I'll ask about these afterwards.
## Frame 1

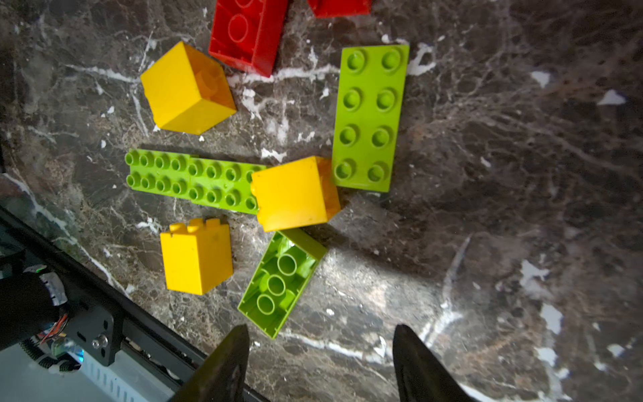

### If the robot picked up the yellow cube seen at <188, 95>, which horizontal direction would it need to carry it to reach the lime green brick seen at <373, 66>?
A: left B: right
B

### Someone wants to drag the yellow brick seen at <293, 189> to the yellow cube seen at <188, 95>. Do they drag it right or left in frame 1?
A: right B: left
B

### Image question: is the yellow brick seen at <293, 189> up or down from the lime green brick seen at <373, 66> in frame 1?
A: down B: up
A

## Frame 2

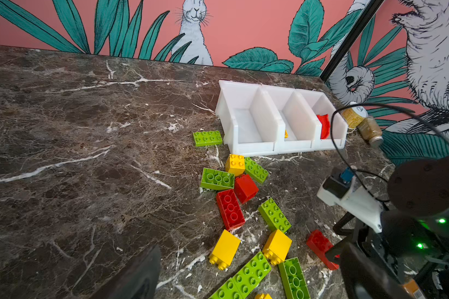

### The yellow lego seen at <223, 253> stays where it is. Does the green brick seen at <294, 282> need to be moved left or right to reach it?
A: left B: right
A

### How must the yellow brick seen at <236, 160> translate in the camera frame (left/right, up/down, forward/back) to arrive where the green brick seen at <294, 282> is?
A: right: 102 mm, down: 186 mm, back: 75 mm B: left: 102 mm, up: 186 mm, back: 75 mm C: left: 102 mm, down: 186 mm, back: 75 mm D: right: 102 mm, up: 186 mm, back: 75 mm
A

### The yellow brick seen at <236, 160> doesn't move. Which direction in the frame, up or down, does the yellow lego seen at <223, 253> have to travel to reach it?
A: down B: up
B

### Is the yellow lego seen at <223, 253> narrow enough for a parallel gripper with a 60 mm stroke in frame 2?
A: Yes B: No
A

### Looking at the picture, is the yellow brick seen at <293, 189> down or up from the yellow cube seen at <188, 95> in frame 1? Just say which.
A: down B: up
A

